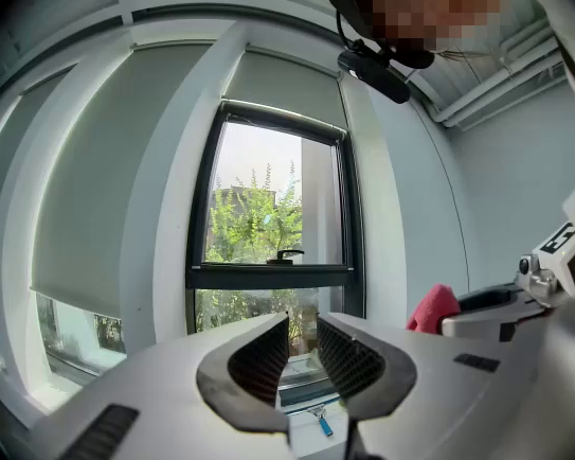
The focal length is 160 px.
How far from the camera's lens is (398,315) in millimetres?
491

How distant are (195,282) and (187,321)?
183 mm

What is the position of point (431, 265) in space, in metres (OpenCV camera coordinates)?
(0.642, 0.159, 0.547)

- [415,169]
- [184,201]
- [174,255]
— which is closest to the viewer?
[174,255]

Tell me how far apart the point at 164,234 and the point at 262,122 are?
0.71m

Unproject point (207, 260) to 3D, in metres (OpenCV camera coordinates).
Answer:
(-0.342, 0.126, 0.639)

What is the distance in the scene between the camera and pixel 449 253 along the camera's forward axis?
2.023 feet

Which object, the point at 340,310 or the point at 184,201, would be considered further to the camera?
the point at 340,310

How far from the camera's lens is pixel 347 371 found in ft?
0.20

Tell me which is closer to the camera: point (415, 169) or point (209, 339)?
point (209, 339)

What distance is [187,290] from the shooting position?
0.58 metres

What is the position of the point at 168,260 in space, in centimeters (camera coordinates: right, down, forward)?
(-31.4, 7.7, 37.0)

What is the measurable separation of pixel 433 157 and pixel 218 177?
1.29 metres

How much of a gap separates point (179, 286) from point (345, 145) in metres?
1.04

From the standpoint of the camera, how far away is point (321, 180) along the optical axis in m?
0.93

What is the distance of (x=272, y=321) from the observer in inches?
3.47

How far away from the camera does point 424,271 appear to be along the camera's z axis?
52.4cm

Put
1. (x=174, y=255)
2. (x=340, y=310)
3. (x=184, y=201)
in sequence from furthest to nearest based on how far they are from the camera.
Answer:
(x=340, y=310) → (x=184, y=201) → (x=174, y=255)

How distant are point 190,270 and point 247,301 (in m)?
0.28

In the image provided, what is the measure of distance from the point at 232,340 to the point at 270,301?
695 mm

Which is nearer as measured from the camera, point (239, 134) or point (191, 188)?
point (191, 188)

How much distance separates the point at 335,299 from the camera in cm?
81.2

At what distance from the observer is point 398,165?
0.59m
